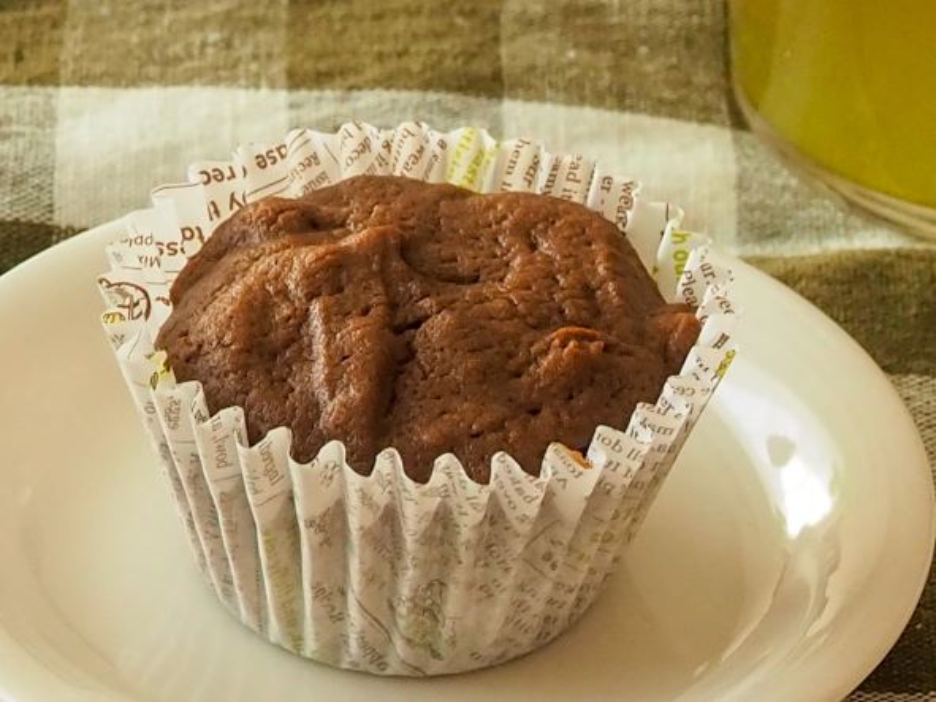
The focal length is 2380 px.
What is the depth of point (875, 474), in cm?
29.5
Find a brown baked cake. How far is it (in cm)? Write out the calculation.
Pixel: (423, 324)
Edge pixels: (171, 314), (694, 333)
Size in the image = √((694 − 171)² + (333 − 314)²) = 523 px
True size ≈ 6.0 cm
Depth = focal length × true size / size in the image = 2380 × 6.0 / 523 = 27.3 cm
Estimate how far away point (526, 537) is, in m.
0.265
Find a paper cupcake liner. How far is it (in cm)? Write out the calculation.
Pixel: (385, 522)
Edge pixels: (105, 312), (632, 531)
Size in the image = √((632 − 105)² + (531 − 312)²) = 571 px
True size ≈ 6.5 cm
Depth = focal length × true size / size in the image = 2380 × 6.5 / 571 = 27.1 cm
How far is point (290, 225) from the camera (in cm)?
28.5
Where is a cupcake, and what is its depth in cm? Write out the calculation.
Pixel: (415, 385)
Edge pixels: (125, 376), (710, 390)
Size in the image = √((710 − 125)² + (390 − 376)²) = 585 px
True size ≈ 6.7 cm
Depth = focal length × true size / size in the image = 2380 × 6.7 / 585 = 27.3 cm
